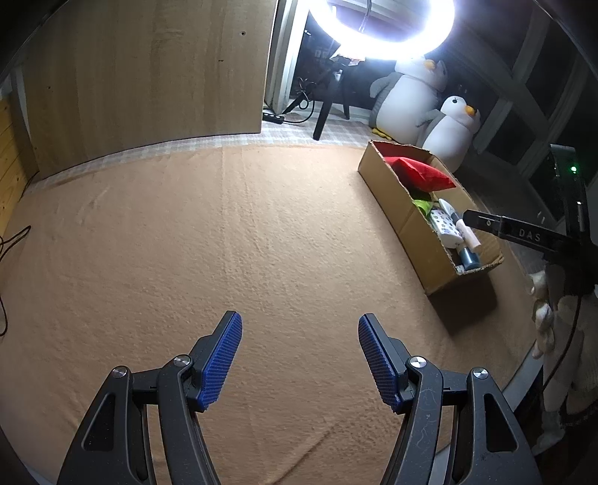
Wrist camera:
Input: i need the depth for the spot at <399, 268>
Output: approx. 287 mm
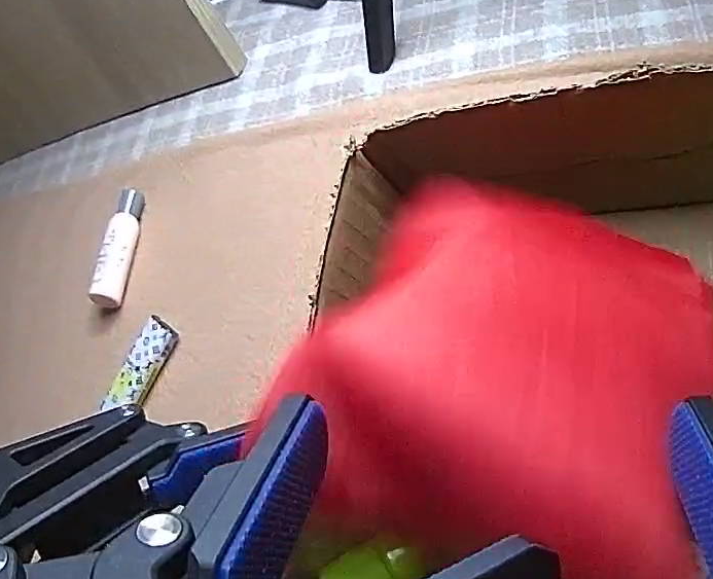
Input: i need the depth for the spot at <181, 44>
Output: approx. 381 mm
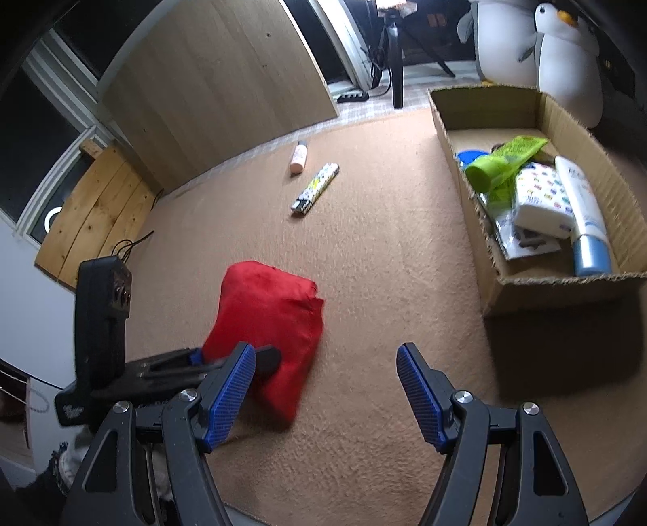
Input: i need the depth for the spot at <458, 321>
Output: approx. 167 mm
